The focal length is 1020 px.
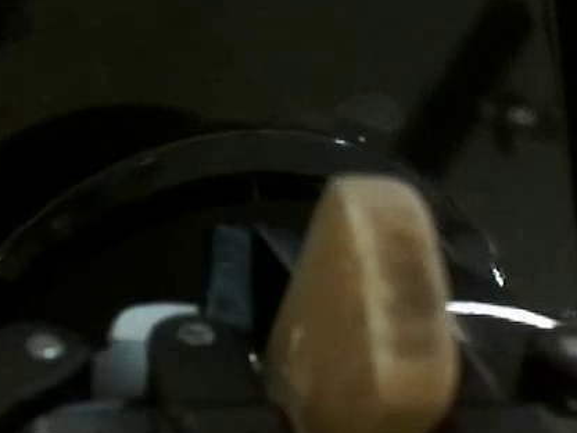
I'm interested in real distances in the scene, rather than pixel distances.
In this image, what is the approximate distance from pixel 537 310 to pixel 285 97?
5.23 inches

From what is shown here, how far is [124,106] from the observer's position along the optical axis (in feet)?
0.994

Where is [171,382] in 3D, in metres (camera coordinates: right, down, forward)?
(-0.013, 0.019, 0.116)

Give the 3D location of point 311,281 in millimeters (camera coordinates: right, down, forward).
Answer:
(2, 8, 125)

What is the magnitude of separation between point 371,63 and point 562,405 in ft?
0.719

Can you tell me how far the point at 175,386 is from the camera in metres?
0.114

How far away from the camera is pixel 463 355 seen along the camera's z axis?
0.127 m

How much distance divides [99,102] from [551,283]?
0.188 metres

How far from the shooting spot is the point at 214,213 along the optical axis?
0.313m

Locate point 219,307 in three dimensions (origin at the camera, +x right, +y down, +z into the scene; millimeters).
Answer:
(-10, 12, 141)

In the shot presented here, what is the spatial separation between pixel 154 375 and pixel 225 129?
0.679 ft

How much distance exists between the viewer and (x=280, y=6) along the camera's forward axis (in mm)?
316

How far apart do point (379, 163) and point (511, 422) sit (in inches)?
9.41

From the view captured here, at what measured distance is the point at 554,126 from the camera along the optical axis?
375 mm

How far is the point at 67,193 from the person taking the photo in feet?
0.985

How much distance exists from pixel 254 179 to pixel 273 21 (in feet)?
0.161

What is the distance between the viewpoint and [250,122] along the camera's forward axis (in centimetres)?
32.4

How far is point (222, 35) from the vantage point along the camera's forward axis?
0.310 meters
